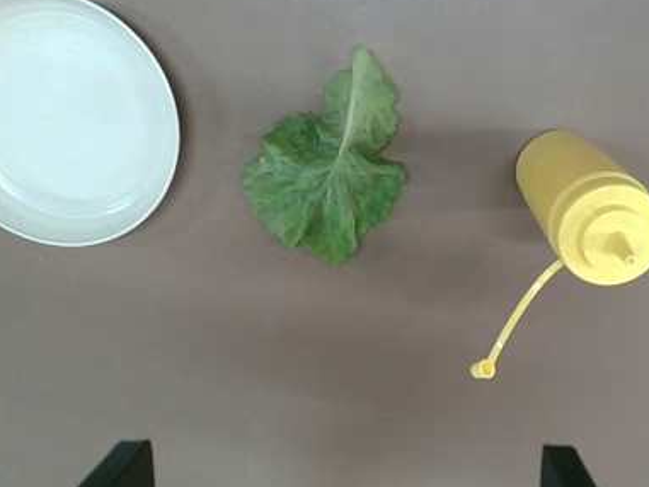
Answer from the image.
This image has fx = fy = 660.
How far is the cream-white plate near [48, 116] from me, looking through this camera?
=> That's 52.1 centimetres.
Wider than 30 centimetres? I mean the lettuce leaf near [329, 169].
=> no
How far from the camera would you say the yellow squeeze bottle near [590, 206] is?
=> Estimated at 37.0 centimetres.
